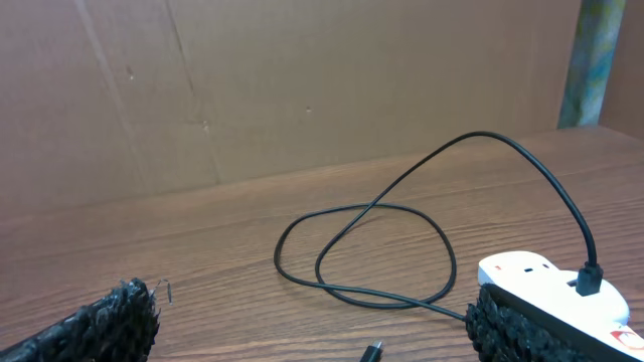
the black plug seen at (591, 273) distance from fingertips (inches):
5.4
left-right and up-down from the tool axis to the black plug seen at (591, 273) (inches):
right 4.9, down 1.2
